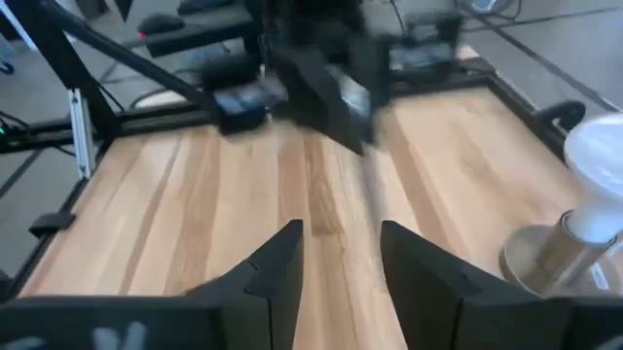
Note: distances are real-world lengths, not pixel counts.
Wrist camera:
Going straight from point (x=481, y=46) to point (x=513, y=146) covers 256 cm.
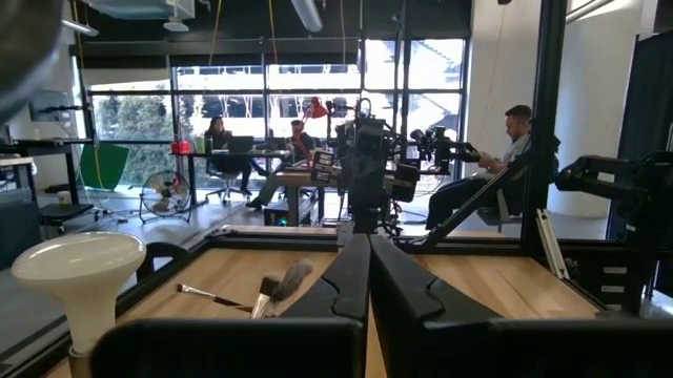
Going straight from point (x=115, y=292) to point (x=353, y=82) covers 413 cm.
